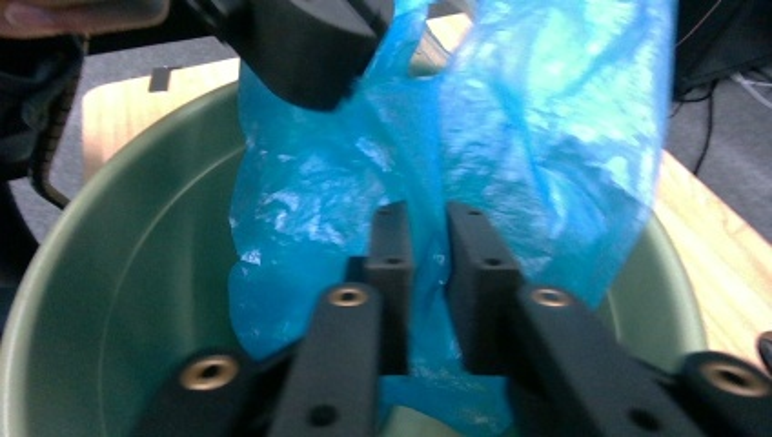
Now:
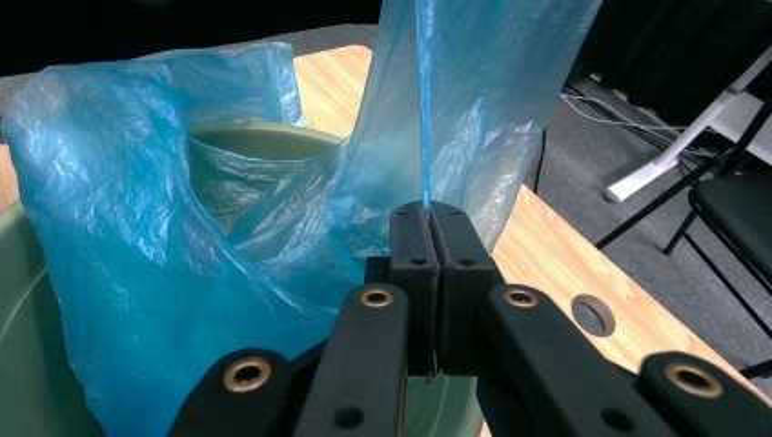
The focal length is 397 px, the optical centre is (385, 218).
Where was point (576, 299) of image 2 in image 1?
[762, 335]
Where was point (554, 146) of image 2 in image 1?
[722, 143]
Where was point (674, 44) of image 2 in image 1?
out of view
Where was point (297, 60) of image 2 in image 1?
[435, 24]
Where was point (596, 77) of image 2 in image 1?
out of view
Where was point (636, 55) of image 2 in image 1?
out of view
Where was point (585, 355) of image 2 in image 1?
on the gripper
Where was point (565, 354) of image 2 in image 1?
on the gripper
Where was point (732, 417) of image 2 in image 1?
on the gripper
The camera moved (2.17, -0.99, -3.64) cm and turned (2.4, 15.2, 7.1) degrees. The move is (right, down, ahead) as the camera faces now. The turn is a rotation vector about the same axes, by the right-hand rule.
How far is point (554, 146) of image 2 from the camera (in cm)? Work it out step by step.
Same point in image 1: (722, 143)
Lens distortion: small
With the camera's turn undone = (722, 143) rotated by (-2.4, -15.2, -7.1) degrees = (561, 142)
Disparity in x = 561 - 554 = 7 px, too small to triangulate
Depth ≈ 164.5 cm
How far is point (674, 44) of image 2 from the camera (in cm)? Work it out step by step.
Same point in image 1: out of view, so can't triangulate
Depth ≈ 167.8 cm
